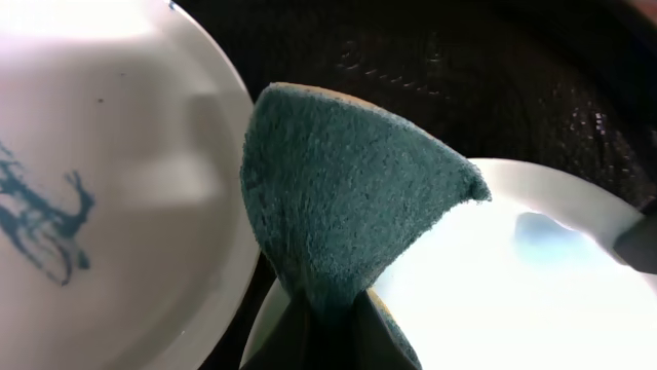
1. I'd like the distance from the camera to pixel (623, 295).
0.14 m.
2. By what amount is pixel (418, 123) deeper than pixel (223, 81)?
0.02 m.
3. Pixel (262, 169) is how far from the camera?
0.09 m.
